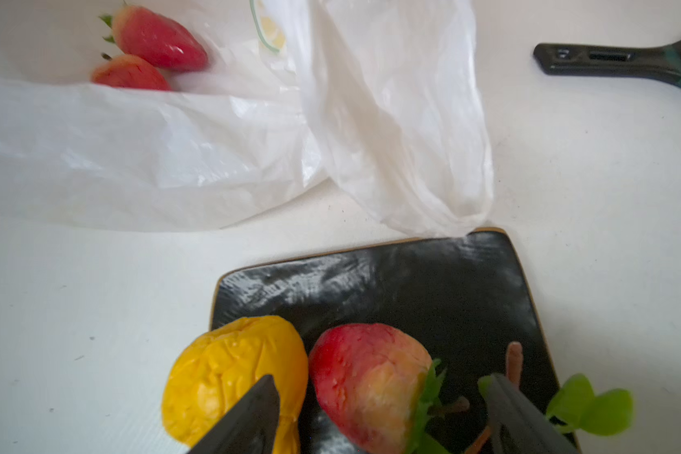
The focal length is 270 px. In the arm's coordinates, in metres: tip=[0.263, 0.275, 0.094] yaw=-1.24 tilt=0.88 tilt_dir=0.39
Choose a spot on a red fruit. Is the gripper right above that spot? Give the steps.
Red fruit: at (369, 365)
Spot straight below the gripper: (382, 383)
Offset right in the image ≈ -0.006 m
Offset up in the image ≈ 0.007 m
Image right, in the arm's axes = (cos(yaw), sin(yaw)) = (cos(-1.24), sin(-1.24)) = (0.325, -0.946)
Image up, in the arm's axes = (-sin(yaw), cos(yaw)) = (0.946, 0.325)
Move = offset right × image right + offset up × image up = -0.006 × (0.325, -0.946) + 0.007 × (0.946, 0.325) = (0.005, 0.008) m
Target = tip + move = (0.263, 0.275) + (0.005, 0.008) = (0.268, 0.283) m
Distance to move = √(0.005² + 0.008²) = 0.009 m
Lined up (within 0.02 m)? 0.009 < 0.02, so yes
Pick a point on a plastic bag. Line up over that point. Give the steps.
Plastic bag: at (260, 109)
Spot straight below the gripper: (382, 383)
Offset right in the image ≈ -0.076 m
Offset up in the image ≈ 0.148 m
Image right, in the arm's axes = (cos(yaw), sin(yaw)) = (cos(-1.24), sin(-1.24)) = (0.325, -0.946)
Image up, in the arm's axes = (-sin(yaw), cos(yaw)) = (0.946, 0.325)
Move = offset right × image right + offset up × image up = -0.076 × (0.325, -0.946) + 0.148 × (0.946, 0.325) = (0.115, 0.120) m
Target = tip + move = (0.263, 0.275) + (0.115, 0.120) = (0.378, 0.395) m
Distance to move = √(0.115² + 0.120²) = 0.166 m
Already lined up (within 0.02 m)? 0.166 ≥ 0.02, so no
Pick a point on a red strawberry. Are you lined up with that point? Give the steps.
Red strawberry: at (148, 35)
Spot straight below the gripper: (382, 383)
Offset right in the image ≈ -0.212 m
Offset up in the image ≈ 0.265 m
Image right, in the arm's axes = (cos(yaw), sin(yaw)) = (cos(-1.24), sin(-1.24)) = (0.325, -0.946)
Image up, in the arm's axes = (-sin(yaw), cos(yaw)) = (0.946, 0.325)
Move = offset right × image right + offset up × image up = -0.212 × (0.325, -0.946) + 0.265 × (0.946, 0.325) = (0.182, 0.287) m
Target = tip + move = (0.263, 0.275) + (0.182, 0.287) = (0.445, 0.562) m
Distance to move = √(0.182² + 0.287²) = 0.340 m
Lined up (within 0.02 m)? 0.340 ≥ 0.02, so no
